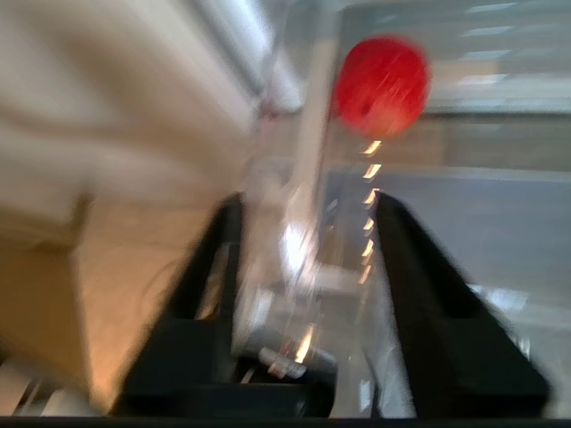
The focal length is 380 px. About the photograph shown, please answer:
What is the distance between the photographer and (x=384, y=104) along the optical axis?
0.296 m

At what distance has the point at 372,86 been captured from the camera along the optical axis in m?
0.294

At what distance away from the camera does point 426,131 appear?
395mm

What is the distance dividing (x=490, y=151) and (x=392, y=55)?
0.153 metres

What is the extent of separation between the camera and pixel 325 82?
0.336 m

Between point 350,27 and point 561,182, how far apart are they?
0.785ft

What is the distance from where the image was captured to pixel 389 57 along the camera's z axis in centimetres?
29.4

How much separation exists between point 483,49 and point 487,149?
9.4 centimetres

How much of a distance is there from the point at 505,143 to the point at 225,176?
497mm

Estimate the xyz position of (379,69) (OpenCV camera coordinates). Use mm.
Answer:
(71, -110, 293)

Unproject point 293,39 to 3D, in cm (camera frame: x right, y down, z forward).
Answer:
(0.7, -15.5, 34.2)

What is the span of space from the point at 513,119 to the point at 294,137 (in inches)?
8.53

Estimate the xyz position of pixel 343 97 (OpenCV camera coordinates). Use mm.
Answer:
(45, -93, 305)

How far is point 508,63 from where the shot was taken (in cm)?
32.9

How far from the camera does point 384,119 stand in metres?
0.301

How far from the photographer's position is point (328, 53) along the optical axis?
33.4 centimetres

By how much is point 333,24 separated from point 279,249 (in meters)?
0.199

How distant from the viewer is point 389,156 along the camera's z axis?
403 mm
